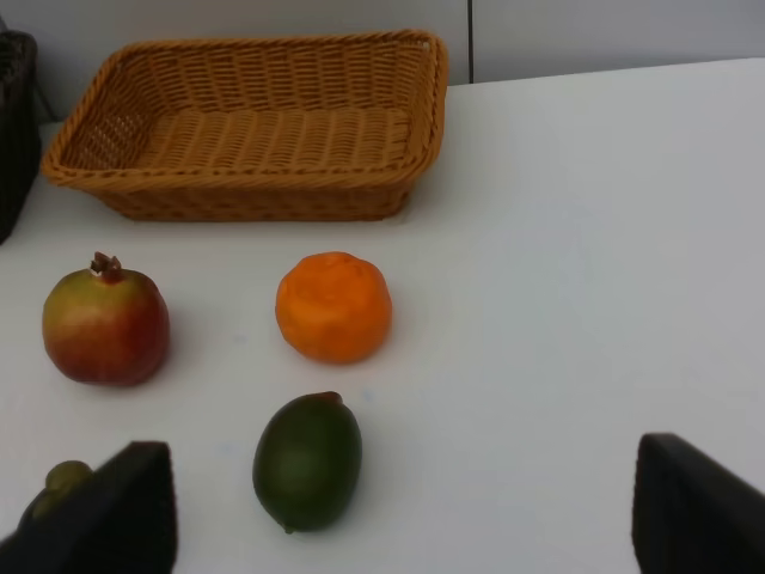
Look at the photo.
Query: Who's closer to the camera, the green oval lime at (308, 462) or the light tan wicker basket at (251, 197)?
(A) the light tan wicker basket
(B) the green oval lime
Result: (B)
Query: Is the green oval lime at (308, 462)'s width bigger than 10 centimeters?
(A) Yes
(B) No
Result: (B)
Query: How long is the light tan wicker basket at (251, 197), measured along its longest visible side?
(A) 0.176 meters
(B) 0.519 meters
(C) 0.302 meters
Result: (C)
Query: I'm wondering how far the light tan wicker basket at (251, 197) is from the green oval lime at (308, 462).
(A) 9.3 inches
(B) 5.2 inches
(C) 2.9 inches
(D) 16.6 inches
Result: (A)
